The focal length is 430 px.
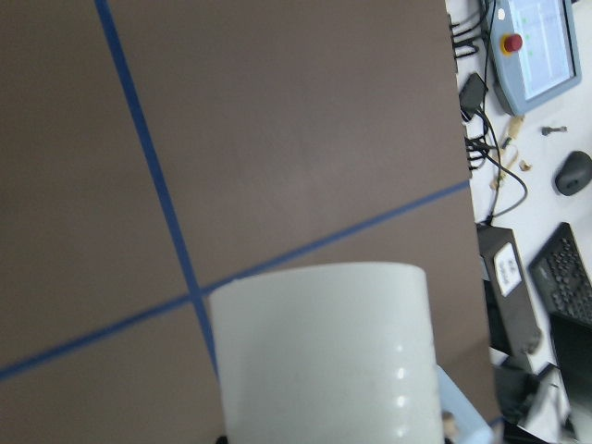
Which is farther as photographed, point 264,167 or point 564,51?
point 564,51

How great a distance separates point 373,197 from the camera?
1.673 feet

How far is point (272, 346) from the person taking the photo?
110 millimetres

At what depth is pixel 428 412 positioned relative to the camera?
0.386ft

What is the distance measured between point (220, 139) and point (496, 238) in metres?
0.51

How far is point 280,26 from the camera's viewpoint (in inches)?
16.78

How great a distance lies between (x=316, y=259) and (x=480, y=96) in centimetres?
43.9

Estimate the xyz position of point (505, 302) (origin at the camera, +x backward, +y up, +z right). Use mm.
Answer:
(-724, -139, 353)

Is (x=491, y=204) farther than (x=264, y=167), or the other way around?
(x=491, y=204)

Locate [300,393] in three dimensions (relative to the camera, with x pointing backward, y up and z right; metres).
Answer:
(-0.107, -0.043, 0.001)

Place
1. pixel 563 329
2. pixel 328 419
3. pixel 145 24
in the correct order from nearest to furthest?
pixel 328 419 → pixel 145 24 → pixel 563 329

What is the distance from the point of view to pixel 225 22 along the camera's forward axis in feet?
1.31

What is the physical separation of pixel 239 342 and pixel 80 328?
0.31m

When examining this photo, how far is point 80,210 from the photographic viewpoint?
356mm

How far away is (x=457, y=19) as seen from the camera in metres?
0.66

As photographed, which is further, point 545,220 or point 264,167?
point 545,220

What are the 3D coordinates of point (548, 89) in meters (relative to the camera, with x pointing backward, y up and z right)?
(-0.768, 0.237, 0.453)

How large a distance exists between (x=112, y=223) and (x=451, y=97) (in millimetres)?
436

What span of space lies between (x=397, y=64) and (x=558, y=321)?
47.5 centimetres

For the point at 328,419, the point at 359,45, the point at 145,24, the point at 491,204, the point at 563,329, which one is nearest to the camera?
the point at 328,419

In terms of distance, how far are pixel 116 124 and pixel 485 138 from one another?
564mm

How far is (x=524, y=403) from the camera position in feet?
2.72

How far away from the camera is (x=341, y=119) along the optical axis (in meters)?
0.47
